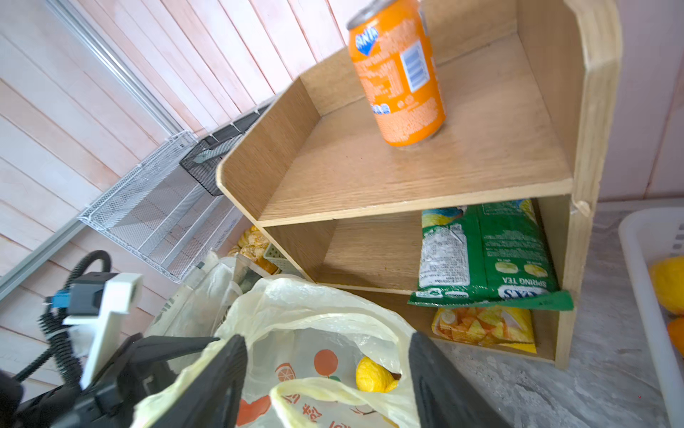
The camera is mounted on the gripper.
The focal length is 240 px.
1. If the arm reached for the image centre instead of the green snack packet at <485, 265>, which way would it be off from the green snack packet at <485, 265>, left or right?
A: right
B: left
B
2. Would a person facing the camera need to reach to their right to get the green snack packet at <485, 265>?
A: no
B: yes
A
